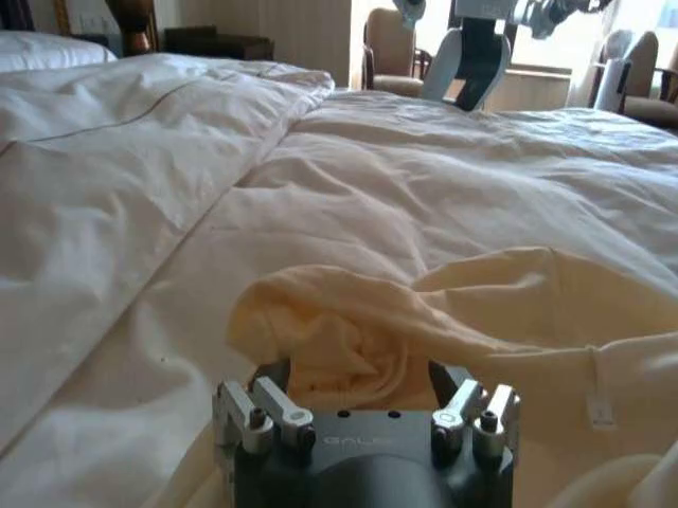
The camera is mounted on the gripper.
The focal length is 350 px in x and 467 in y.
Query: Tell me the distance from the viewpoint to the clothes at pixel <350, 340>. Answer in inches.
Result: Approximately 8.7 inches
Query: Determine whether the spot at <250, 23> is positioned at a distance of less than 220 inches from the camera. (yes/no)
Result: Yes
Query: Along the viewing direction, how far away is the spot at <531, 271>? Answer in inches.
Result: Approximately 12.6 inches
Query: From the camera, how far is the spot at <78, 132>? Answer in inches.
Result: Approximately 16.2 inches
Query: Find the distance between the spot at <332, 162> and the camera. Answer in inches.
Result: Approximately 21.7 inches
